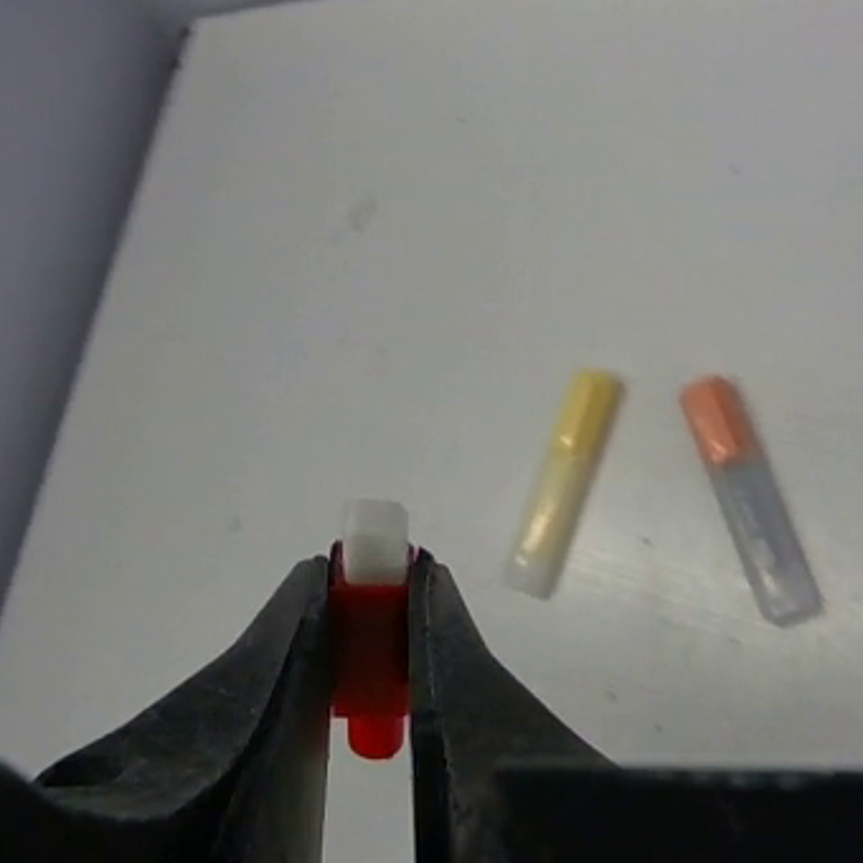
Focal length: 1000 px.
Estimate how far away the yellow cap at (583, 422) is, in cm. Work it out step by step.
Actual size ≈ 4.4 cm
Edge pixels: (573, 452), (602, 371)
Size in the image = √((602 - 573)² + (452 - 371)²) = 86 px
Depth = focal length × actual size / size in the image = 1000 × 4.4 / 86 = 51.2 cm
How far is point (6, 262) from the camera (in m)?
0.778
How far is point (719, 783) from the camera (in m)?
0.034
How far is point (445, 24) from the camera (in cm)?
64.6
